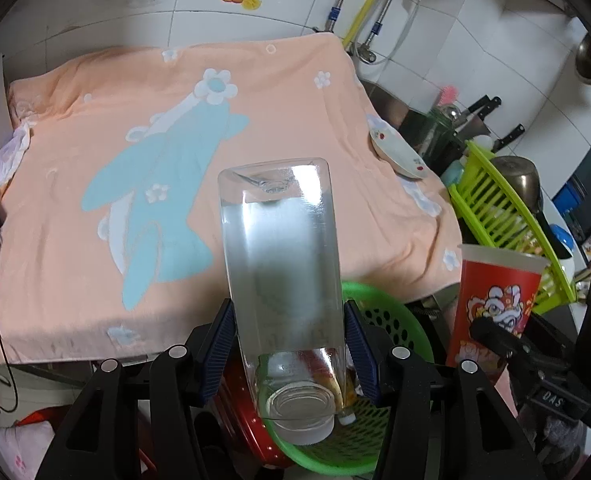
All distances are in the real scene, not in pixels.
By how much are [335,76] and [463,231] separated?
1.585 ft

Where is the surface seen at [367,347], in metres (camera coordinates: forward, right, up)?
(0.080, 0.026, -0.039)

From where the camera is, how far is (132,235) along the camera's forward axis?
0.242 metres

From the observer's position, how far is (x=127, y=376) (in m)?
0.060

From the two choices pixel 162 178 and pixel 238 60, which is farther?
pixel 238 60

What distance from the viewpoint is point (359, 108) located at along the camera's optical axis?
1.741 feet

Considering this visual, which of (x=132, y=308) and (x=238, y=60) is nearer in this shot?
(x=132, y=308)

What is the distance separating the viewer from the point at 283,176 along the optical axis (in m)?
0.103

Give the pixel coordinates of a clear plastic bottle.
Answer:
(280, 264)

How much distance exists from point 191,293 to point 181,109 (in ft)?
1.335

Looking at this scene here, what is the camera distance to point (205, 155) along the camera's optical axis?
14.19 inches

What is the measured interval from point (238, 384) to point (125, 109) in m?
0.629

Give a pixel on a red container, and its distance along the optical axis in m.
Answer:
(241, 423), 0.398 m

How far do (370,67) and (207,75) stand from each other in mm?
506

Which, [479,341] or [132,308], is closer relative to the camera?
[479,341]

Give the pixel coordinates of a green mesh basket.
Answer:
(387, 316)

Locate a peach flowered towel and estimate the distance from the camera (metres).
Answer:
(150, 145), 0.338 metres

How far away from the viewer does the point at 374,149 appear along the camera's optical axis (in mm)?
535

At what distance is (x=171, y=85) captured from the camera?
418 millimetres

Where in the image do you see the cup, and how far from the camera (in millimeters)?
[494, 300], 123 millimeters

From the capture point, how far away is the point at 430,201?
489mm

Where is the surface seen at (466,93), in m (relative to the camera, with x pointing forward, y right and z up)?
(0.566, 0.587, 0.499)
